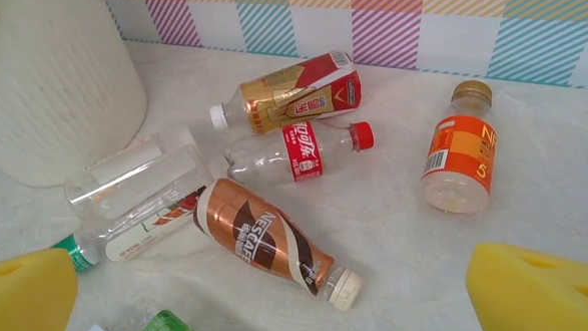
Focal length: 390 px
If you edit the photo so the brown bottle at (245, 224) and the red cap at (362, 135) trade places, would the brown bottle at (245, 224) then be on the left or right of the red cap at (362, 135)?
right

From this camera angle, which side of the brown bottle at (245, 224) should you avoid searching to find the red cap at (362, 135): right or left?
left

